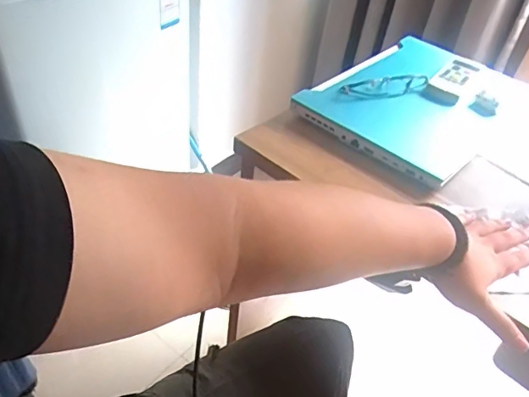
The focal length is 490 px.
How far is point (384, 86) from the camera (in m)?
0.734
